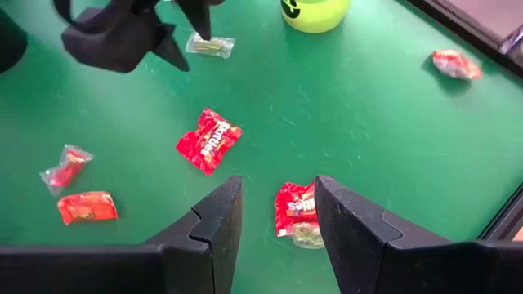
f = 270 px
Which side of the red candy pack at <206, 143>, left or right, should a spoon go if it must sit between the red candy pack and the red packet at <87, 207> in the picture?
left
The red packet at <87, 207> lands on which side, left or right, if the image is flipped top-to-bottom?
left
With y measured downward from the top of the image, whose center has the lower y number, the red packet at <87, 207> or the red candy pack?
the red candy pack
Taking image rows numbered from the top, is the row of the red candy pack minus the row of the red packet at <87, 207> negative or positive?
negative
